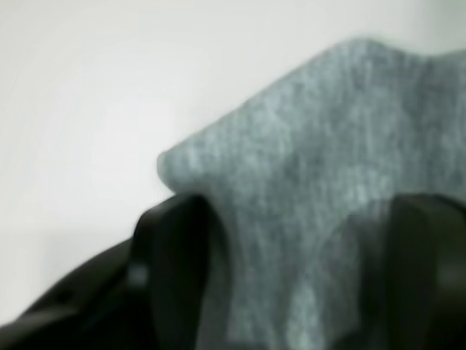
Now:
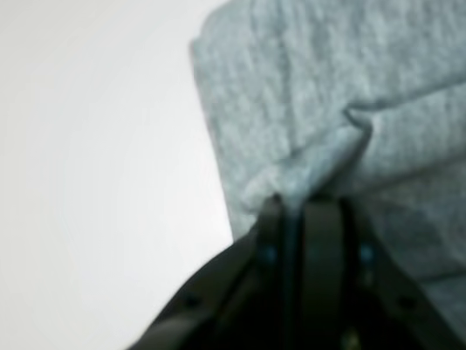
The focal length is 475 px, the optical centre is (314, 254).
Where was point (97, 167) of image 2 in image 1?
out of view
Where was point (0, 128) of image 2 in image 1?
out of view
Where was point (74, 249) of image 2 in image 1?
out of view
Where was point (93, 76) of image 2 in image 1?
out of view
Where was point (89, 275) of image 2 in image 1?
out of view
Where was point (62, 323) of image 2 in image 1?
out of view
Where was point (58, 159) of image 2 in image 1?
out of view
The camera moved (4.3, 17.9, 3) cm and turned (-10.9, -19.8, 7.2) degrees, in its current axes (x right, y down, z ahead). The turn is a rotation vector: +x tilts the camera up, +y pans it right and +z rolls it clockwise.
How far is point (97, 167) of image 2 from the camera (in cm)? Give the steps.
Match in image 1: out of view, so can't triangulate
Depth by eye ≈ 16.9 cm
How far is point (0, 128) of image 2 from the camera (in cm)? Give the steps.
Match in image 1: out of view, so can't triangulate
Depth by eye ≈ 17.6 cm
